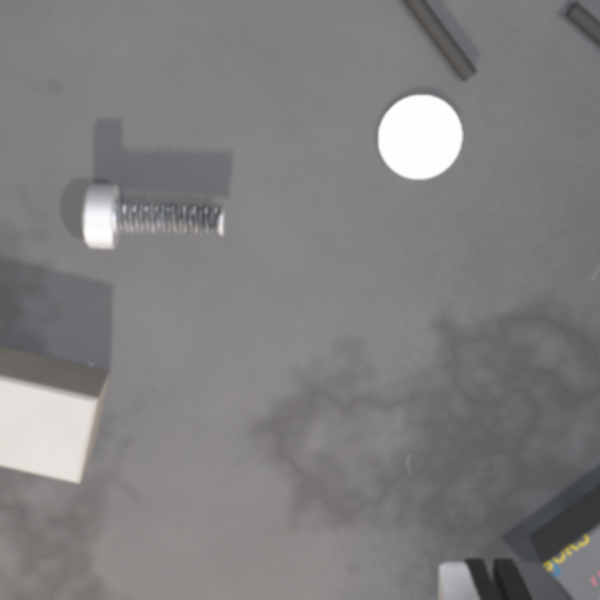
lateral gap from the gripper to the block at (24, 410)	Left 10.0 centimeters
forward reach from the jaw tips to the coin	20.6 centimeters
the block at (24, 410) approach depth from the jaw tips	18.4 centimeters
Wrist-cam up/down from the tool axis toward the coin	Up
